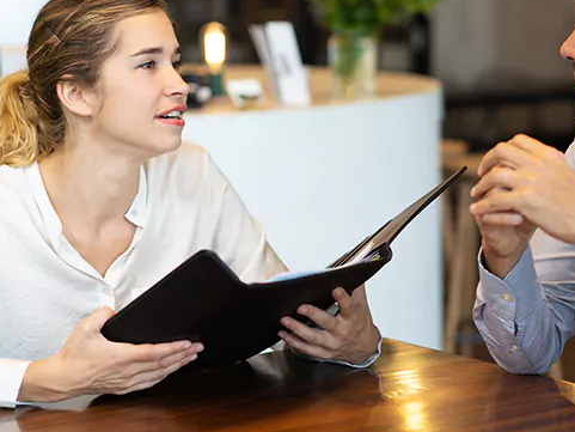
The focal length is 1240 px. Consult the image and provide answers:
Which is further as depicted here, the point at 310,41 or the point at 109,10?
the point at 310,41

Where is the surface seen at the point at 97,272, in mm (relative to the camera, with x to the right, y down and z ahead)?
(-301, 89, 1992)

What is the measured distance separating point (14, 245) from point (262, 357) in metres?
0.43

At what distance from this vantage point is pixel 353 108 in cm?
355

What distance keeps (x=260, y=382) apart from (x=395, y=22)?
2.68 metres

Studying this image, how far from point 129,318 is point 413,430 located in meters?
0.37

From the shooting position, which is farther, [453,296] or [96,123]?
[453,296]

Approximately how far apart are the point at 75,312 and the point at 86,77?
0.38m

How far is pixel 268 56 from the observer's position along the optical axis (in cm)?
372

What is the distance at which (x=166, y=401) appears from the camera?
5.24ft

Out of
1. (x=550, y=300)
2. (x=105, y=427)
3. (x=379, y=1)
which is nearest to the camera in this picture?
(x=105, y=427)

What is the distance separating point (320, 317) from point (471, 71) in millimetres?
6405

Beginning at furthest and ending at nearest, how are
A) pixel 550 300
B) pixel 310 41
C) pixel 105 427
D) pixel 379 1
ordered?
1. pixel 310 41
2. pixel 379 1
3. pixel 550 300
4. pixel 105 427

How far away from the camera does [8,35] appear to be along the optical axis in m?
3.13

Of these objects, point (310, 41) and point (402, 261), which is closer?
point (402, 261)

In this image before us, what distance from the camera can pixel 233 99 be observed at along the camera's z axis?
3.67m

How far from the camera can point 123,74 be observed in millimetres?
1988

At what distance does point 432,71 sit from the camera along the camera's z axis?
8032 millimetres

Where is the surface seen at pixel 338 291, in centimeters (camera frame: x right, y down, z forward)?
(7, 10, 171)

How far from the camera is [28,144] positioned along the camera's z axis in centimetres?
206

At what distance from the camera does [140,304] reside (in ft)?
4.93

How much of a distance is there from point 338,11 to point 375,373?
264 centimetres

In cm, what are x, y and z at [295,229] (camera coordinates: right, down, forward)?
(2, 4, 348)
